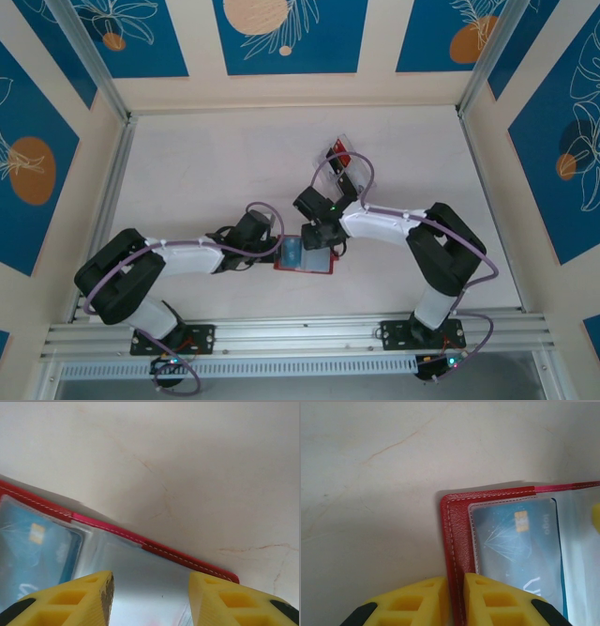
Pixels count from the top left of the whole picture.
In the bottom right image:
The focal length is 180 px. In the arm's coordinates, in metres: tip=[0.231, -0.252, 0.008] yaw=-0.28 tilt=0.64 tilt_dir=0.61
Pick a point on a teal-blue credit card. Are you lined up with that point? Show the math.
Teal-blue credit card: at (520, 542)
Where the gripper would land if lowered straight down: (453, 581)
Offset right in the image ≈ 0.038 m
Offset up in the image ≈ 0.018 m
Image right, in the arm's axes = (cos(yaw), sin(yaw)) = (cos(-0.28), sin(-0.28)) = (0.961, -0.276)
Image up, in the arm's axes = (-sin(yaw), cos(yaw)) = (0.276, 0.961)
Move = offset right × image right + offset up × image up = 0.038 × (0.961, -0.276) + 0.018 × (0.276, 0.961) = (0.041, 0.007) m
Target = tip + move = (0.231, -0.252) + (0.041, 0.007) = (0.272, -0.245) m
Length of the move = √(0.041² + 0.007²) = 0.042 m
Lined up (within 0.02 m)? 0.042 ≥ 0.02, so no
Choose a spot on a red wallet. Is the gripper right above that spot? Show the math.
Red wallet: at (457, 523)
Where the gripper would land if lowered straight down: (453, 581)
Offset right in the image ≈ 0.001 m
Offset up in the image ≈ 0.029 m
Image right, in the arm's axes = (cos(yaw), sin(yaw)) = (cos(-0.28), sin(-0.28)) = (0.961, -0.276)
Image up, in the arm's axes = (-sin(yaw), cos(yaw)) = (0.276, 0.961)
Move = offset right × image right + offset up × image up = 0.001 × (0.961, -0.276) + 0.029 × (0.276, 0.961) = (0.009, 0.028) m
Target = tip + move = (0.231, -0.252) + (0.009, 0.028) = (0.240, -0.224) m
Length of the move = √(0.009² + 0.028²) = 0.029 m
Lined up (within 0.02 m)? 0.029 ≥ 0.02, so no
